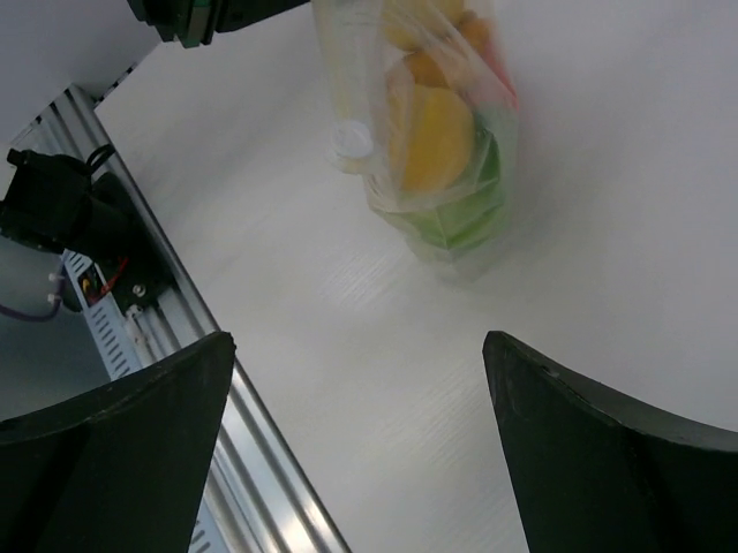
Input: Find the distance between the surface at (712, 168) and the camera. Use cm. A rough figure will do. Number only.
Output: 33
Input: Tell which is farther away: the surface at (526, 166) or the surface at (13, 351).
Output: surface at (13, 351)
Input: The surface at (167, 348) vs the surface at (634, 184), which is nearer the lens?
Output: surface at (634, 184)
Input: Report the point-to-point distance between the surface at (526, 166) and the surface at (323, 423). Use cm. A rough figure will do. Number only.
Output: 28
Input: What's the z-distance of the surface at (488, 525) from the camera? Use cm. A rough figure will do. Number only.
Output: 32
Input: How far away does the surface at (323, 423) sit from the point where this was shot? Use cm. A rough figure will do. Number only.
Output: 39
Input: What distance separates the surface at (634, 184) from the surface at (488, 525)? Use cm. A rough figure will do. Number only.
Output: 28
